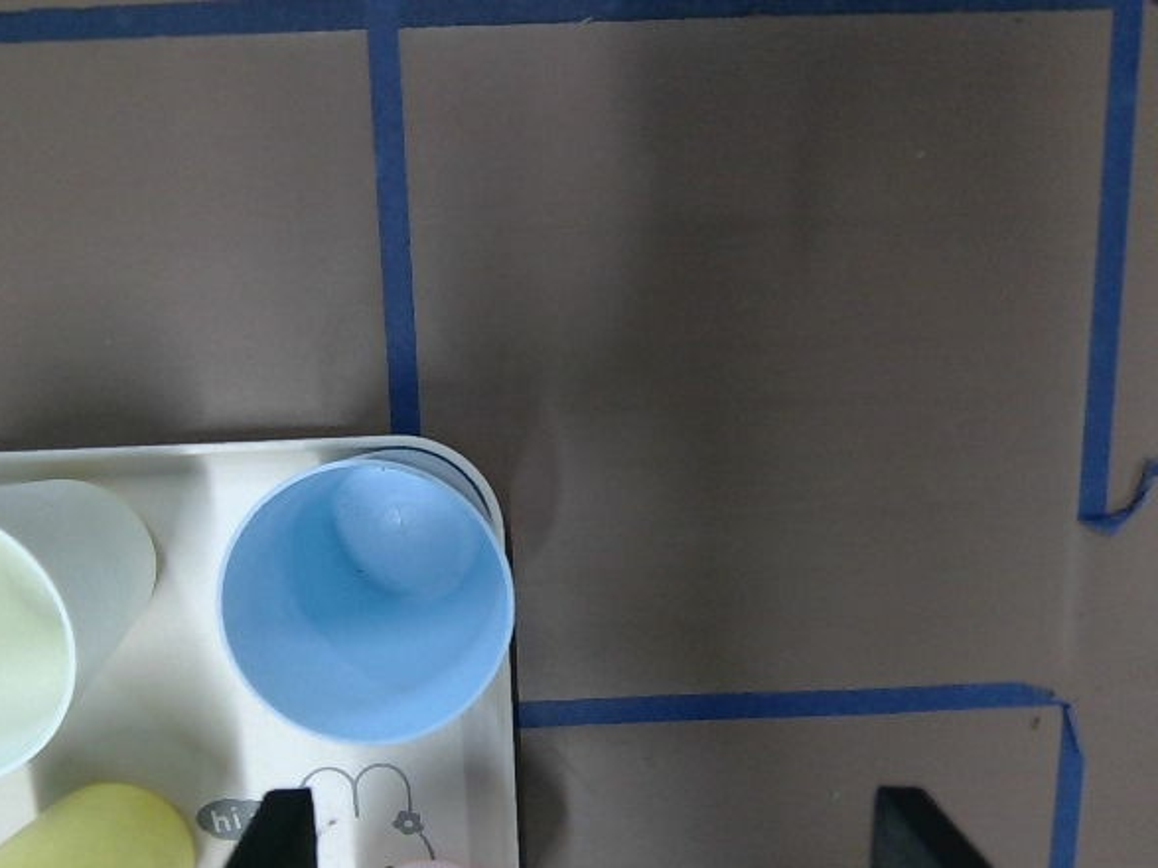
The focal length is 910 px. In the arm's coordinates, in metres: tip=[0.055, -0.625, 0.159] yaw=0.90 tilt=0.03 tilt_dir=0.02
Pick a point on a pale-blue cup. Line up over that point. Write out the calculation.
Pale-blue cup: pixel (365, 582)
Spot straight below the gripper: (560, 575)
Offset right in the image ≈ -0.067 m
Offset up in the image ≈ 0.001 m
Image right, in the arm's axes = (cos(yaw), sin(yaw)) = (cos(0.90), sin(0.90)) = (0.622, 0.783)
Image up, in the arm's axes = (-sin(yaw), cos(yaw)) = (-0.783, 0.622)
Move = offset right × image right + offset up × image up = -0.067 × (0.622, 0.783) + 0.001 × (-0.783, 0.622) = (-0.042, -0.052) m
Goal = tip + move = (0.055, -0.625) + (-0.042, -0.052) = (0.013, -0.677) m
Distance to move = √((-0.042)² + (-0.052)²) = 0.067 m
Lined up to begin with (within 0.02 m)? 0.067 ≥ 0.02, so no
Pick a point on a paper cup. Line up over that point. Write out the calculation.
Paper cup: pixel (28, 630)
Spot straight below the gripper: (560, 575)
Offset right in the image ≈ -0.179 m
Offset up in the image ≈ -0.009 m
Image right, in the arm's axes = (cos(yaw), sin(yaw)) = (cos(0.90), sin(0.90)) = (0.622, 0.783)
Image up, in the arm's axes = (-sin(yaw), cos(yaw)) = (-0.783, 0.622)
Move = offset right × image right + offset up × image up = -0.179 × (0.622, 0.783) + (-0.009) × (-0.783, 0.622) = (-0.104, -0.146) m
Goal = tip + move = (0.055, -0.625) + (-0.104, -0.146) = (-0.049, -0.771) m
Distance to move = √((-0.104)² + (-0.146)²) = 0.179 m
Lined up to begin with (within 0.02 m)? 0.179 ≥ 0.02, so no
